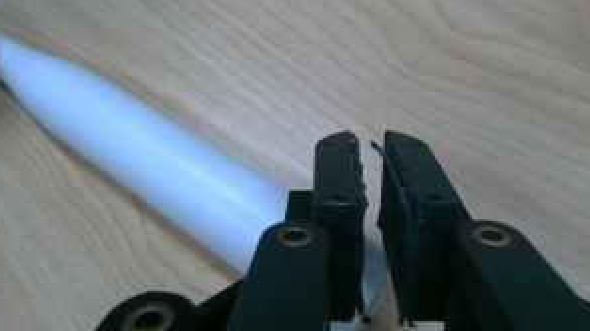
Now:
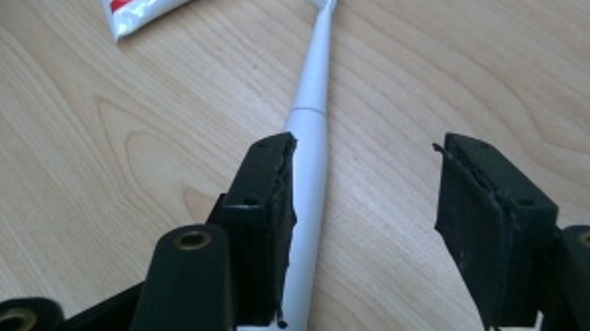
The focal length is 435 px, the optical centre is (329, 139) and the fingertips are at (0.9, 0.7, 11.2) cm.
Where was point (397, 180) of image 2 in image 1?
[288, 75]
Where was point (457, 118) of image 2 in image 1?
[359, 16]
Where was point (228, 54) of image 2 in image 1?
out of view
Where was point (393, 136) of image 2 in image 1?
[288, 35]
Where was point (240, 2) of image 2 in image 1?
out of view
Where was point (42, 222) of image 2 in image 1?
out of view
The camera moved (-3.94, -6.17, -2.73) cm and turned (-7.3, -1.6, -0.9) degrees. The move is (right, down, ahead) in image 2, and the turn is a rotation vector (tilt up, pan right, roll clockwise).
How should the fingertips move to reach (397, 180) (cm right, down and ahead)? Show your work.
Same point in image 1: (288, 75)
Lens distortion: small
Corrected for the turn = (288, 75) rotated by (7.3, 1.6, 0.9) degrees = (301, 17)
Parallax in y = 17 − 180 = -163 px
Pixels from centre = 17 − 139 = -122 px
Depth = (focal length × move down − pixels from centre × move ahead) / parallax = (435 × (-6.17) − (-122) × (-2.73)) / (-163) = (-2683.95 − 333.06) / (-163) = -3017.01 / (-163) = 18.5 cm
Right of the camera = (x − centre x) × depth / focal length = (397 − 329) × 18.5 / 435 = 2.9 cm
Down from the camera = (y − centre y) × depth / focal length = (180 − 139) × 18.5 / 435 = 1.7 cm
From the fingertips = (right, down, depth) − fingertips = (2.9, 1.7, 18.5) − (0.9, 0.7, 11.2) = (2.0, 1.0, 7.3) cm
Would the fingertips close on that exact spot? no
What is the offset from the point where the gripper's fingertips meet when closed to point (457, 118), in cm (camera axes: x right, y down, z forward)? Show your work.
Same point in image 1: (359, 16)
Lens distortion: small
Corrected for the turn = (359, 16) rotated by (7.3, 1.6, 0.9) degrees = (375, -46)
Parallax in y = -46 − 118 = -164 px
Pixels from centre = -46 − 139 = -185 px
Depth = (focal length × move down − pixels from centre × move ahead) / parallax = (435 × (-6.17) − (-185) × (-2.73)) / (-164) = (-2683.95 − 505.05) / (-164) = -3189 / (-164) = 19.4 cm
Right of the camera = (x − centre x) × depth / focal length = (457 − 329) × 19.4 / 435 = 5.7 cm
Down from the camera = (y − centre y) × depth / focal length = (118 − 139) × 19.4 / 435 = -0.9 cm
From the fingertips = (right, down, depth) − fingertips = (5.7, -0.9, 19.4) − (0.9, 0.7, 11.2) = (4.8, -1.6, 8.2) cm
Would the fingertips close on that exact spot? no
